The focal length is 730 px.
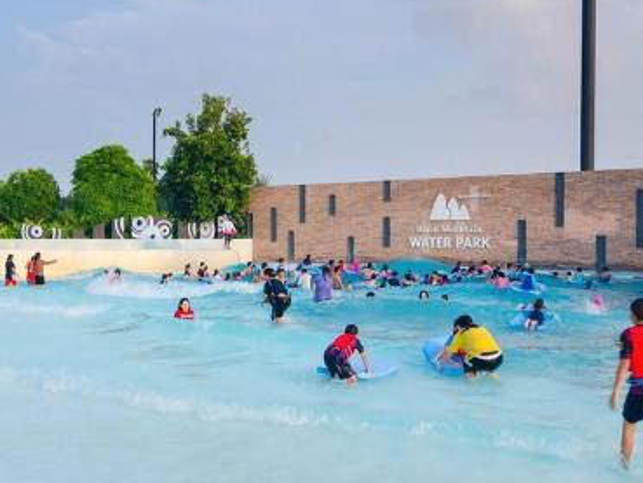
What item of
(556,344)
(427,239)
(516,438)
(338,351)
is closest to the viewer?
(516,438)

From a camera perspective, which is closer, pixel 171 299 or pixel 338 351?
pixel 338 351

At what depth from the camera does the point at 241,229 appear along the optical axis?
4361cm

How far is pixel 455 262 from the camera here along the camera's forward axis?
3801cm

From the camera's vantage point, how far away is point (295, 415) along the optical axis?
962cm

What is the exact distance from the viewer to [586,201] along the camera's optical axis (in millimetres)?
35397

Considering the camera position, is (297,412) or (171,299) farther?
(171,299)

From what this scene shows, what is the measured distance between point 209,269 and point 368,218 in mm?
9004

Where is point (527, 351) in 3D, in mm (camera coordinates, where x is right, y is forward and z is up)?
(4267, 15655, -2290)

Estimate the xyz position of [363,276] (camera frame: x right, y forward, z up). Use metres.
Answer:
(1.96, 35.17, -1.66)

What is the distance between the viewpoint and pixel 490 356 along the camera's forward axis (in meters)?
12.0

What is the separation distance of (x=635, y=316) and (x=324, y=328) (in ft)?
44.4

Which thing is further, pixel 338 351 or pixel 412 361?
pixel 412 361

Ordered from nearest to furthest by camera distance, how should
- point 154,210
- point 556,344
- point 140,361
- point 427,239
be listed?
1. point 140,361
2. point 556,344
3. point 427,239
4. point 154,210

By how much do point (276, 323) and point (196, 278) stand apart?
15.5m

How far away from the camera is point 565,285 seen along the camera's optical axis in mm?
30635

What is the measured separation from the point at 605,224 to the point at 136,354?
26.8 metres

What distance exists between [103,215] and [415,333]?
108ft

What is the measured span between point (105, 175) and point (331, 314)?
101 feet

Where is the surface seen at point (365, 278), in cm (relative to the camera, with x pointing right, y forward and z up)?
(195, 3366, -167)

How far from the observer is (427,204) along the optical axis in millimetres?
38732

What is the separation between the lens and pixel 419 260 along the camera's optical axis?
38735mm

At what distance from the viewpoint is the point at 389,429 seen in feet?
29.9
